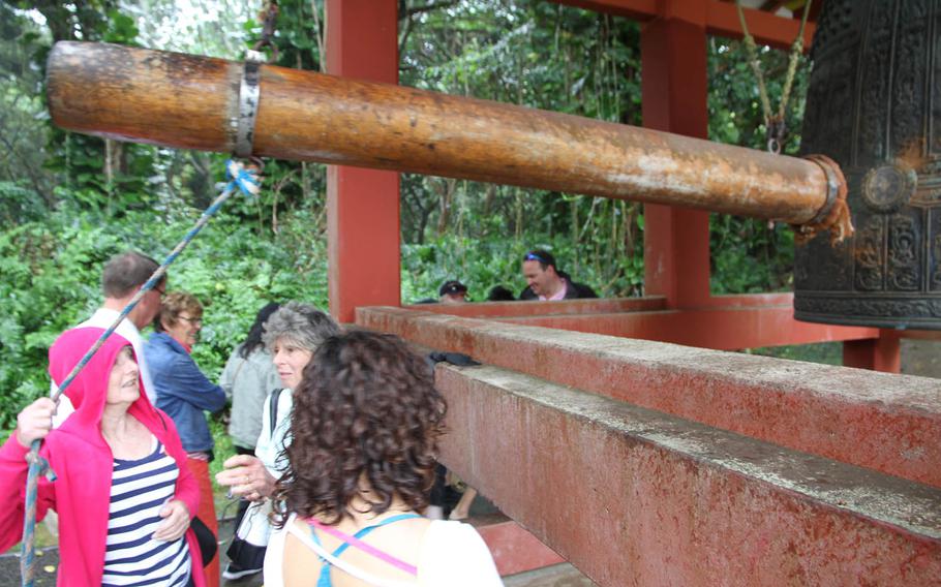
The picture puts the gray-haired woman seen at column 276, row 420 at a depth of 2.90 m.
The camera is separated from the red painted beam seen at column 705, row 327 by 4.59 m.
